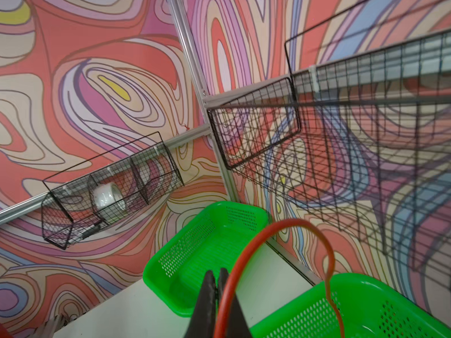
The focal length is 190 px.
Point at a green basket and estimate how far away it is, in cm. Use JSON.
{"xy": [208, 244], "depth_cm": 71.4}
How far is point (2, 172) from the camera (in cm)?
53.3
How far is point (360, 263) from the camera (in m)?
0.38
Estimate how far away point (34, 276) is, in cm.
61.5
